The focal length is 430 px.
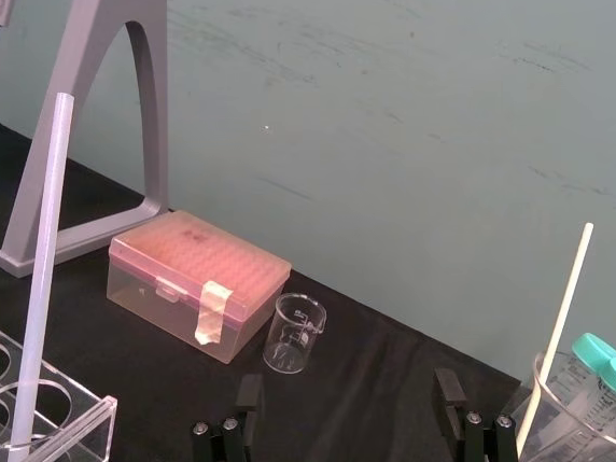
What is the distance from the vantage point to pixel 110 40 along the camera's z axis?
1.001ft

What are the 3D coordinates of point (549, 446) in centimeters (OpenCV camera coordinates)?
(14.8, 13.2, 24.9)

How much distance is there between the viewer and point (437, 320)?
71.6cm

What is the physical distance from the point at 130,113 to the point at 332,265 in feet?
1.52

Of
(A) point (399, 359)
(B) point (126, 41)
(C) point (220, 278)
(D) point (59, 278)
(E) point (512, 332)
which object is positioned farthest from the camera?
(B) point (126, 41)

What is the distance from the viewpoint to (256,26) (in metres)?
0.67

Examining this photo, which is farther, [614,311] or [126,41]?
[126,41]

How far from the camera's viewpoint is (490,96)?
23.01 inches

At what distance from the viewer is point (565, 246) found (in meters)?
0.60

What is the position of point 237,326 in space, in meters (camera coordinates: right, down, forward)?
(-0.049, 0.066, 0.295)

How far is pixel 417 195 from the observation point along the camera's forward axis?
664 mm

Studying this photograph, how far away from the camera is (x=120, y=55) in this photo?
759 millimetres

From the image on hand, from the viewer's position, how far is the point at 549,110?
563 mm

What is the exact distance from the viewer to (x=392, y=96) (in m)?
0.63

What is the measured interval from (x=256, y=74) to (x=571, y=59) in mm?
457

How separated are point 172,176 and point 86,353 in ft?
1.90

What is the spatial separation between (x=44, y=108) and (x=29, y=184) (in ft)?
0.18

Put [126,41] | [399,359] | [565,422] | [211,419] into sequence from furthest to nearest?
[126,41]
[399,359]
[211,419]
[565,422]

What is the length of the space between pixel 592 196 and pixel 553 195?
50 mm

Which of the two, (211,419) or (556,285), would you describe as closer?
(211,419)

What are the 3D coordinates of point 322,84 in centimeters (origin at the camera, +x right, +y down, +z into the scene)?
(2.3, -22.9, 66.6)

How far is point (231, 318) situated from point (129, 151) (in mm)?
636

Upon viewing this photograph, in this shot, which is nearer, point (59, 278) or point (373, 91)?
point (59, 278)
